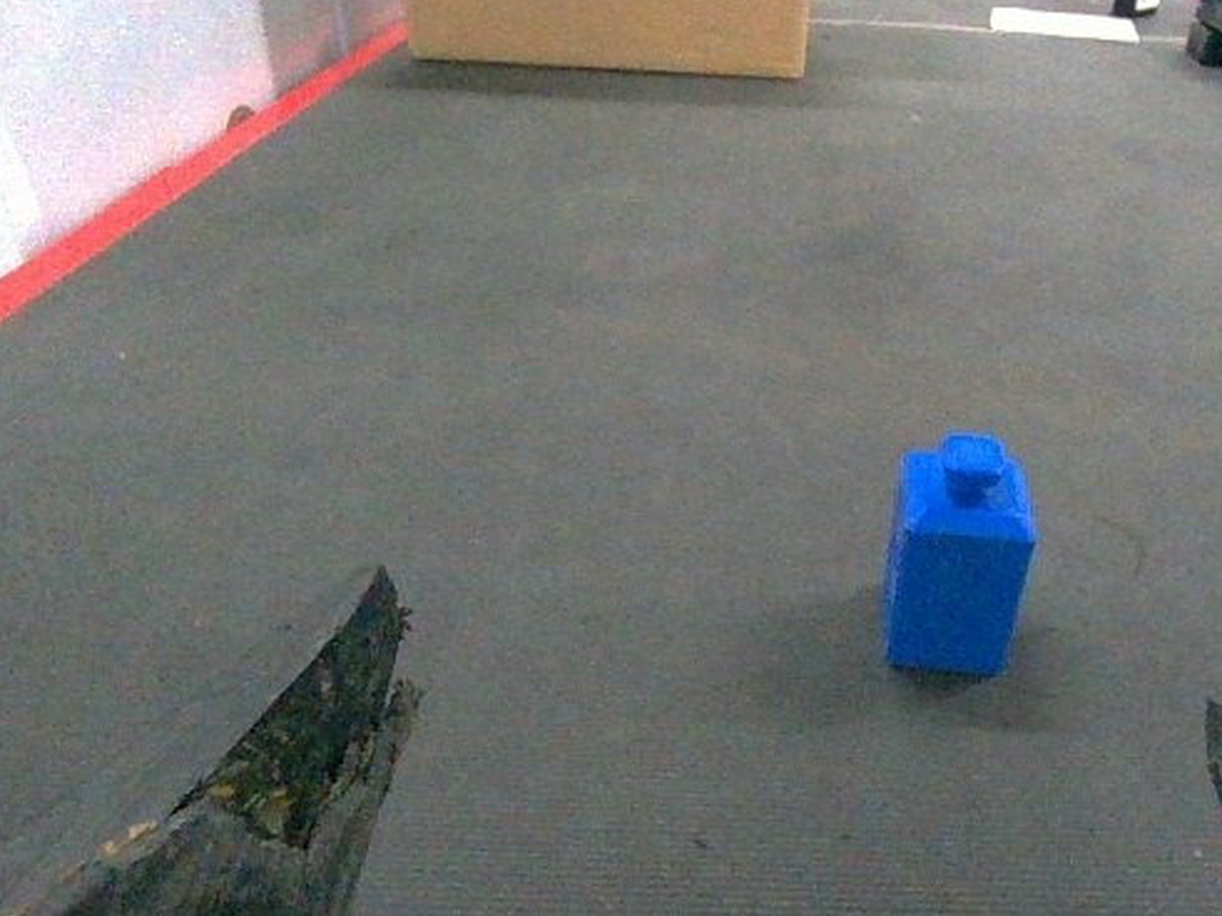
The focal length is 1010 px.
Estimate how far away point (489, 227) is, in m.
0.75
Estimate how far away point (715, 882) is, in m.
0.31
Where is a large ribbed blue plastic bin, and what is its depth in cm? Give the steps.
Location: (961, 551)
Edge pixels: (892, 544), (1028, 562)
Size in the image = sqrt((1028 - 892)^2 + (562 - 544)^2) = 137 px
Actual size: about 4.8 cm
Depth = focal length * actual size / size in the image = 1010 * 4.8 / 137 = 35.4 cm
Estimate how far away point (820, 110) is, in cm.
105.9
